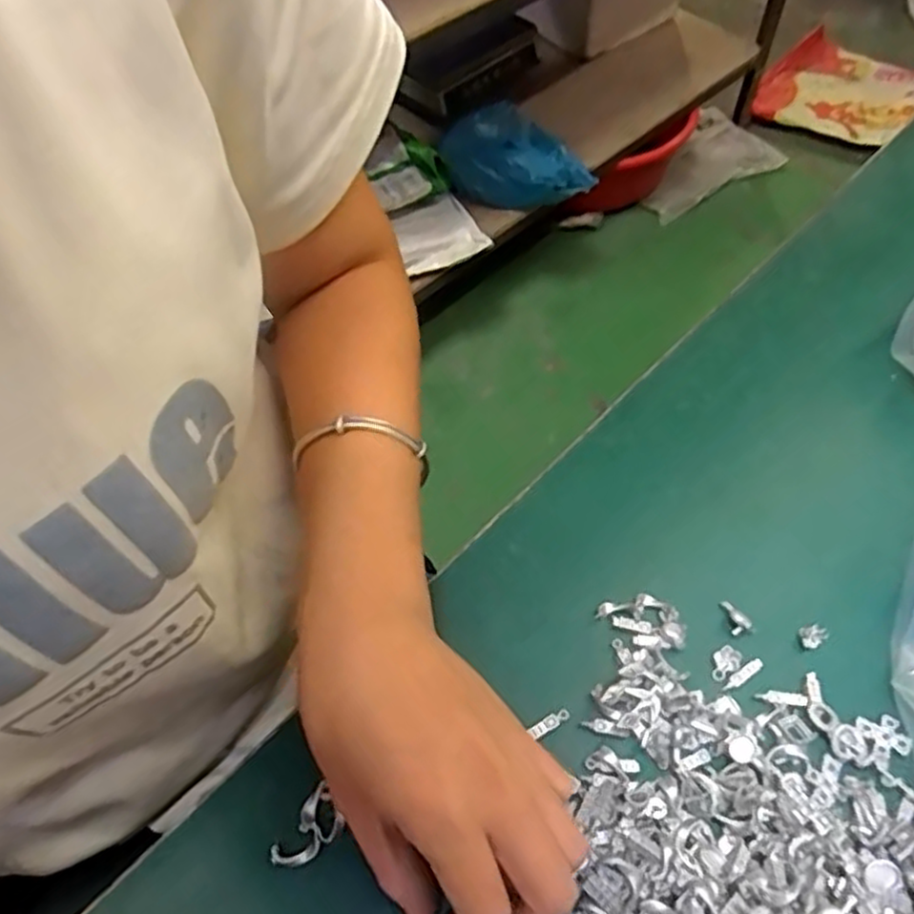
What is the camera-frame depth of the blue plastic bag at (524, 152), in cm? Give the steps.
Edge pixels: (448, 175), (595, 176)
Physical size parallel to the image plane ≈ 25.4 cm
Size in the image = √((595 - 448)² + (176 - 175)²) = 147 px
Focal length ≈ 710 px
Distance from the camera = focal length · physical size / size in the image = 710 · 25.4 / 147 = 122.7 cm
